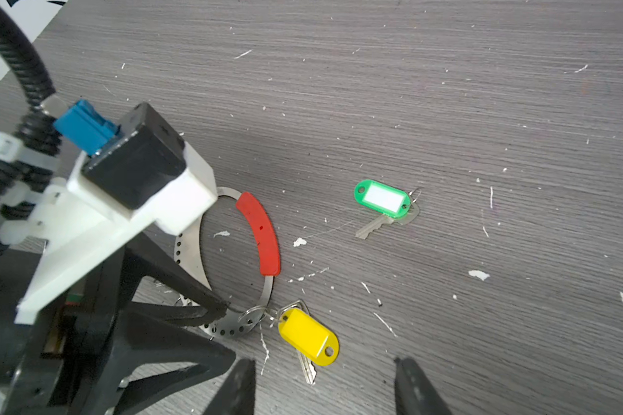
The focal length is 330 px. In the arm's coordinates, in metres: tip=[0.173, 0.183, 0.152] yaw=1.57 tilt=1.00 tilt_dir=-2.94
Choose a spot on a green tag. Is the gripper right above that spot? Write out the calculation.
Green tag: pixel (389, 201)
Going straight down, the gripper lands at: (391, 376)
Offset right in the image ~ 0.011 m
Offset up in the image ~ 0.115 m
Image right, in the arm's axes = (cos(yaw), sin(yaw)) = (cos(1.57), sin(1.57)) = (0.001, 1.000)
Image up, in the arm's axes = (-sin(yaw), cos(yaw)) = (-1.000, 0.001)
Move = offset right * image right + offset up * image up = 0.011 * (0.001, 1.000) + 0.115 * (-1.000, 0.001) = (-0.115, 0.011) m
New position = tip + move = (0.173, 0.183) + (-0.115, 0.011) = (0.058, 0.194) m
Length of the move = sqrt((-0.115)**2 + 0.011**2) = 0.116 m
Lined up (within 0.02 m)? 0.116 >= 0.02, so no
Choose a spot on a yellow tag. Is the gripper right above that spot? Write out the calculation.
Yellow tag: pixel (304, 332)
Going straight down, the gripper lands at: (391, 376)
Offset right in the image ~ -0.059 m
Offset up in the image ~ 0.026 m
Image right, in the arm's axes = (cos(yaw), sin(yaw)) = (cos(1.57), sin(1.57)) = (0.001, 1.000)
Image up, in the arm's axes = (-sin(yaw), cos(yaw)) = (-1.000, 0.001)
Move = offset right * image right + offset up * image up = -0.059 * (0.001, 1.000) + 0.026 * (-1.000, 0.001) = (-0.026, -0.059) m
New position = tip + move = (0.173, 0.183) + (-0.026, -0.059) = (0.147, 0.124) m
Length of the move = sqrt((-0.026)**2 + (-0.059)**2) = 0.064 m
Lined up (within 0.02 m)? 0.064 >= 0.02, so no
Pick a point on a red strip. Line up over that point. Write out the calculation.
Red strip: pixel (248, 205)
Going straight down, the gripper lands at: (391, 376)
Offset right in the image ~ -0.115 m
Offset up in the image ~ 0.129 m
Image right, in the arm's axes = (cos(yaw), sin(yaw)) = (cos(1.57), sin(1.57)) = (0.001, 1.000)
Image up, in the arm's axes = (-sin(yaw), cos(yaw)) = (-1.000, 0.001)
Move = offset right * image right + offset up * image up = -0.115 * (0.001, 1.000) + 0.129 * (-1.000, 0.001) = (-0.129, -0.115) m
New position = tip + move = (0.173, 0.183) + (-0.129, -0.115) = (0.044, 0.068) m
Length of the move = sqrt((-0.129)**2 + (-0.115)**2) = 0.173 m
Lined up before moving (within 0.02 m)? 0.173 >= 0.02, so no
